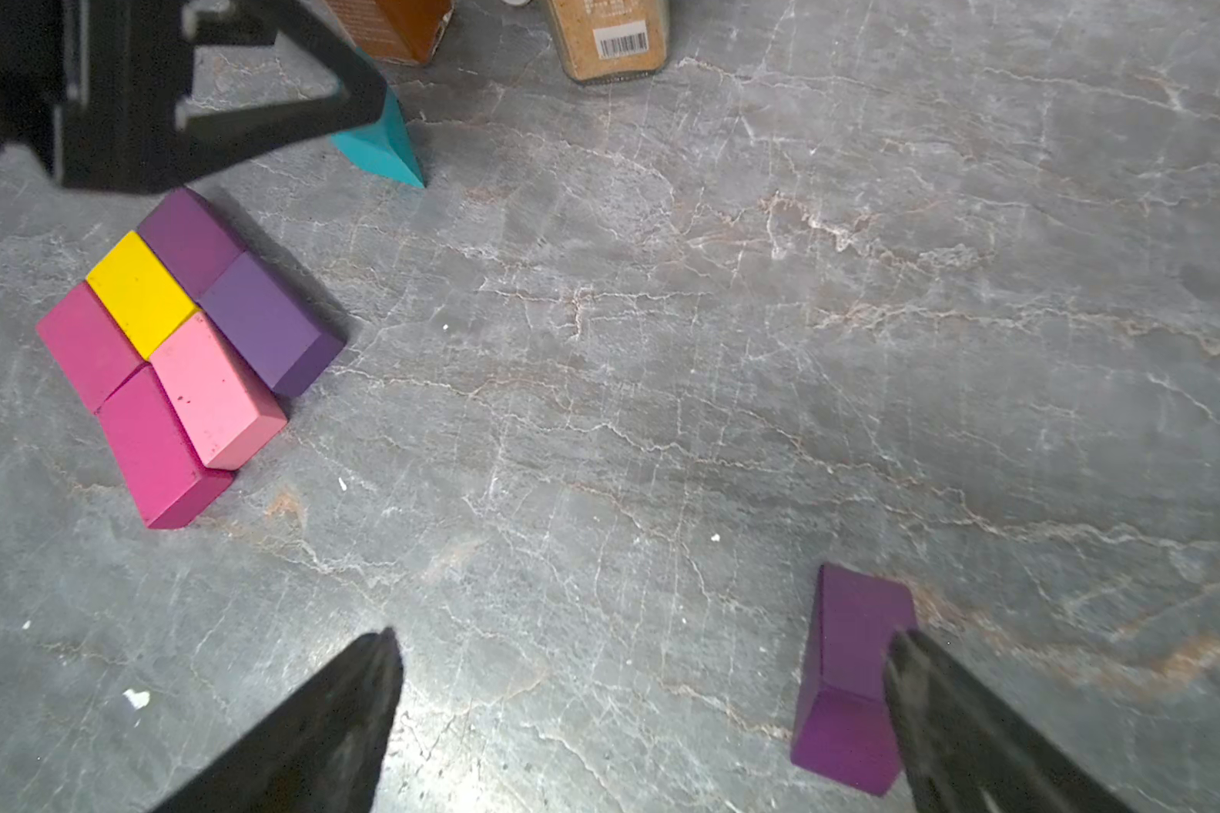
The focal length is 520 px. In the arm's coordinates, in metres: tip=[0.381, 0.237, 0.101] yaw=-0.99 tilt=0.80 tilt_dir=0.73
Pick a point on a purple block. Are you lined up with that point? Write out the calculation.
Purple block: at (845, 747)
Where the gripper would land, going straight down: (683, 606)
Offset right in the picture ≈ 0.047 m
Offset up in the picture ≈ -0.033 m
Picture right, in the arm's axes = (cos(yaw), sin(yaw)) = (cos(-0.99), sin(-0.99)) = (0.549, -0.836)
Picture up, in the arm's axes = (-sin(yaw), cos(yaw)) = (0.836, 0.549)
Move = offset right · picture right + offset up · picture up = 0.047 · (0.549, -0.836) + (-0.033) · (0.836, 0.549) = (-0.002, -0.057) m
Goal = tip + move = (0.381, 0.237) + (-0.002, -0.057) = (0.379, 0.180) m
Length of the move = √((-0.002)² + (-0.057)²) = 0.057 m
Lined up (within 0.02 m)? 0.057 ≥ 0.02, so no
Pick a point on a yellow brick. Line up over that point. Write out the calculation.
Yellow brick: at (136, 289)
Where the gripper would land, going straight down: (683, 606)
Offset right in the picture ≈ -0.245 m
Offset up in the picture ≈ 0.119 m
Picture right, in the arm's axes = (cos(yaw), sin(yaw)) = (cos(-0.99), sin(-0.99)) = (0.549, -0.836)
Picture up, in the arm's axes = (-sin(yaw), cos(yaw)) = (0.836, 0.549)
Move = offset right · picture right + offset up · picture up = -0.245 · (0.549, -0.836) + 0.119 · (0.836, 0.549) = (-0.035, 0.270) m
Goal = tip + move = (0.381, 0.237) + (-0.035, 0.270) = (0.346, 0.507) m
Length of the move = √((-0.035)² + 0.270²) = 0.272 m
Already lined up (within 0.02 m)? 0.272 ≥ 0.02, so no
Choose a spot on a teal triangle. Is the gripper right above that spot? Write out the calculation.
Teal triangle: at (377, 145)
Where the gripper would land, going straight down: (683, 606)
Offset right in the picture ≈ -0.127 m
Offset up in the picture ≈ 0.171 m
Picture right, in the arm's axes = (cos(yaw), sin(yaw)) = (cos(-0.99), sin(-0.99)) = (0.549, -0.836)
Picture up, in the arm's axes = (-sin(yaw), cos(yaw)) = (0.836, 0.549)
Move = offset right · picture right + offset up · picture up = -0.127 · (0.549, -0.836) + 0.171 · (0.836, 0.549) = (0.073, 0.200) m
Goal = tip + move = (0.381, 0.237) + (0.073, 0.200) = (0.454, 0.437) m
Length of the move = √(0.073² + 0.200²) = 0.213 m
Lined up (within 0.02 m)? 0.213 ≥ 0.02, so no
